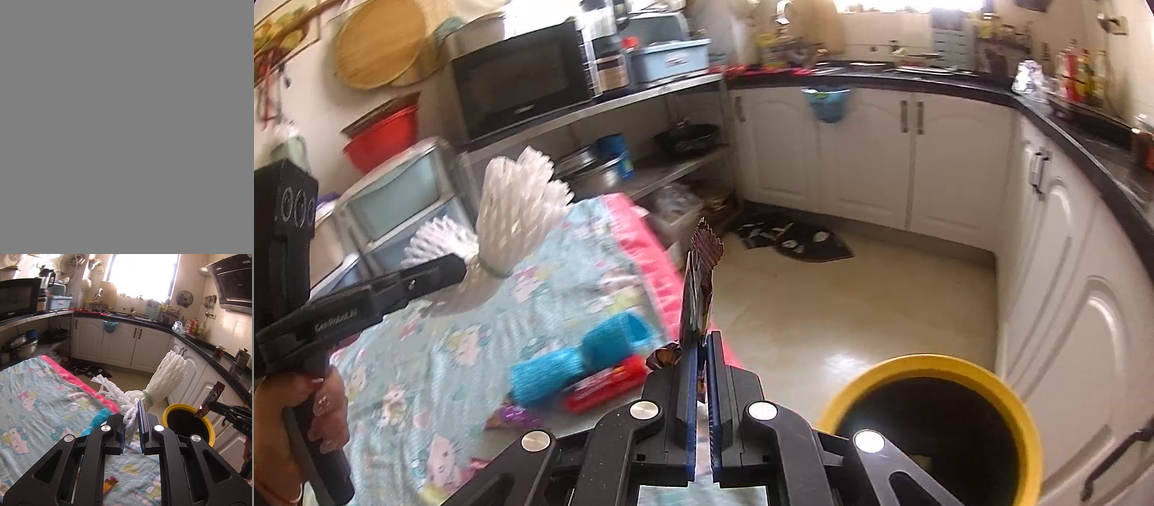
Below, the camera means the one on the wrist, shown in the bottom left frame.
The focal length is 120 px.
What depth does the camera see the point at column 123, row 325 at? Measure in feet. Roughly is fine. Use a full sentence. Answer: Seen from the camera, the point at column 123, row 325 lies at a depth of 4 ft.
What's the straight distance from the point at column 197, row 381 over to the point at column 45, row 378? Measure in feet. Roughly is fine. Use a full sentence. Answer: The real-world distance between the point at column 197, row 381 and the point at column 45, row 378 is approximately 3 ft.
The point at column 92, row 287 and the dark snack wrapper seen at column 211, row 398: which one is nearer to the camera? Use a full sentence. Answer: Looking at the point at column 92, row 287 and the dark snack wrapper seen at column 211, row 398, the camera sits closer to the dark snack wrapper seen at column 211, row 398.
